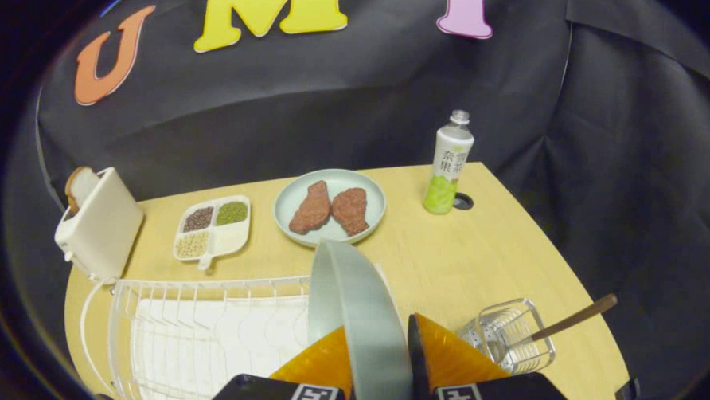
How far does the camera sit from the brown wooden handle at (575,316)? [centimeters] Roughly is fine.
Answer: 14
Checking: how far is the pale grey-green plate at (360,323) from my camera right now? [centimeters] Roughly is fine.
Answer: 9
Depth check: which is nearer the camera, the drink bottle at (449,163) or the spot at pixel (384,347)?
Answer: spot at pixel (384,347)
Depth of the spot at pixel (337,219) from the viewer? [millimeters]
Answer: 460
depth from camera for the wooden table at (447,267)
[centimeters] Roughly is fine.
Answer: 37
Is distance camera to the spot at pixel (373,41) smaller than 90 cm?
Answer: yes
